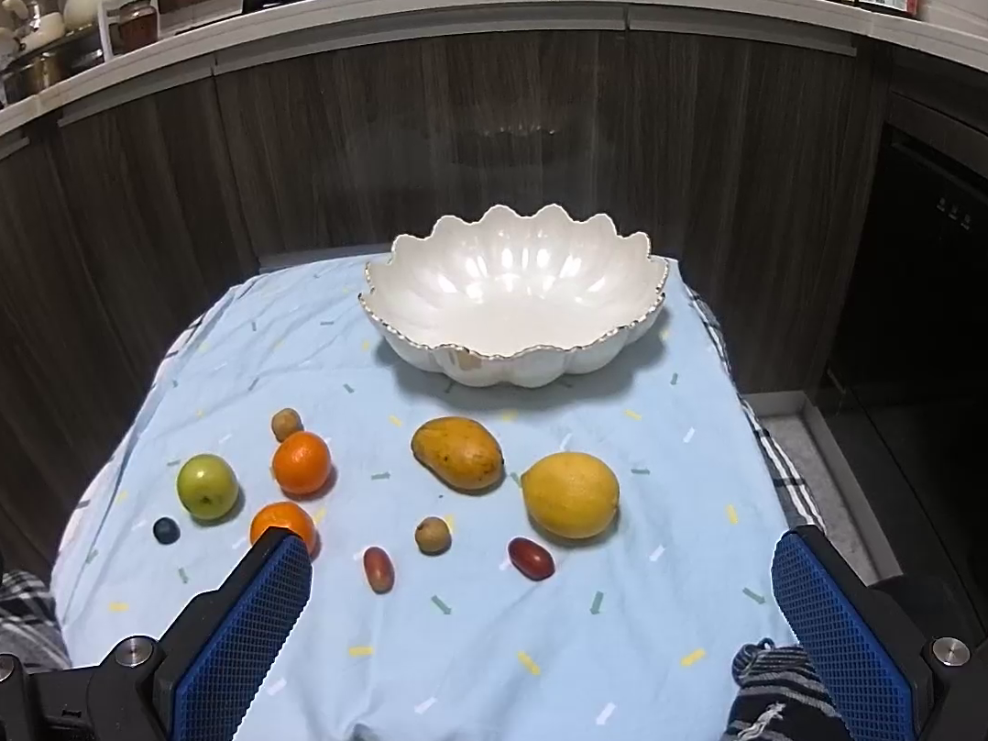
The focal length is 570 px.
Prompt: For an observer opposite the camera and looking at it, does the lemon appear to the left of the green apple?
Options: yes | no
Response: yes

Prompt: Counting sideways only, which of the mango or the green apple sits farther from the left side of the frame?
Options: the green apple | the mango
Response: the mango

